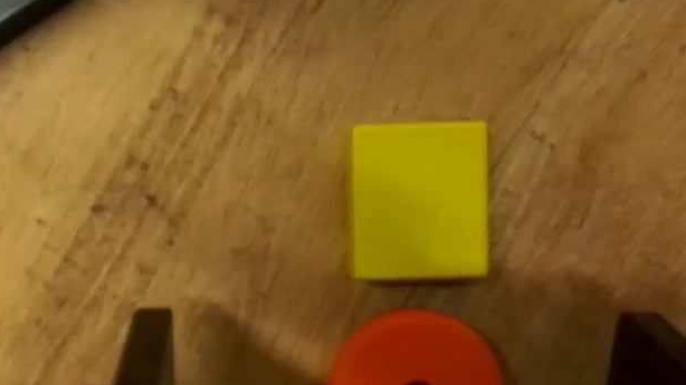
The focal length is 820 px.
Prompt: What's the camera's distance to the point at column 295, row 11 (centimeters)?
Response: I'd say 17.4 centimeters.

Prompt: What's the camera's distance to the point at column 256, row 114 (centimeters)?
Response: I'd say 17.4 centimeters.

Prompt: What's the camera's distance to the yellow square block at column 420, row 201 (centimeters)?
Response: I'd say 16.9 centimeters.

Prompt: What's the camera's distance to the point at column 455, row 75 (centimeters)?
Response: I'd say 18.0 centimeters.

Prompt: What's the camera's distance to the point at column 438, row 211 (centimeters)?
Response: I'd say 16.9 centimeters.

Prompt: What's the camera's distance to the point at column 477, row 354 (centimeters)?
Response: I'd say 17.1 centimeters.

